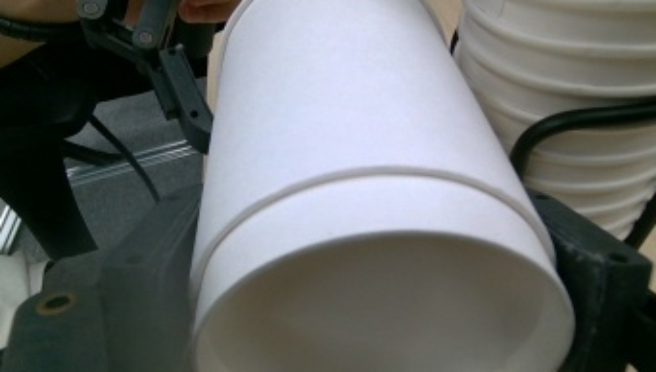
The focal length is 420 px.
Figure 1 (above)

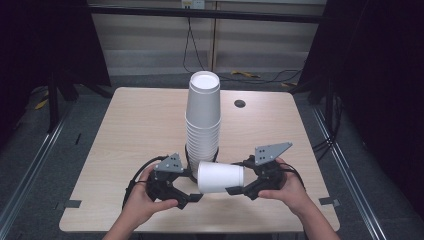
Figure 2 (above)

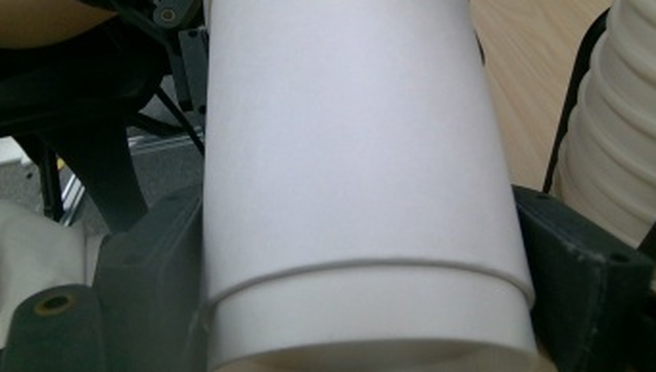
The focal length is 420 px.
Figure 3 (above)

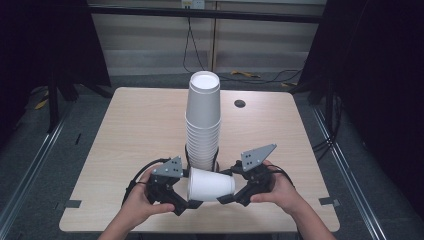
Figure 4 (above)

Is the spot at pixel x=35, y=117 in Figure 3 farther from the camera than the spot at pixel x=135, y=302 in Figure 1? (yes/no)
Yes.
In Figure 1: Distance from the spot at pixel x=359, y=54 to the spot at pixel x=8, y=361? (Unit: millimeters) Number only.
75
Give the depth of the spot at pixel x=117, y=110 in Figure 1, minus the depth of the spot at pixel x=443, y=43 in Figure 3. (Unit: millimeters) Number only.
1599
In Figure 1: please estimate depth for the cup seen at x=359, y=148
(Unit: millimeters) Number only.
66
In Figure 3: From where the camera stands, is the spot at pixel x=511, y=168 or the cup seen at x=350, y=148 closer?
cup seen at x=350, y=148
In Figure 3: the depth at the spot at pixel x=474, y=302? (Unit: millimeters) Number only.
63
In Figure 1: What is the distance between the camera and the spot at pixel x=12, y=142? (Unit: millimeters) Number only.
383
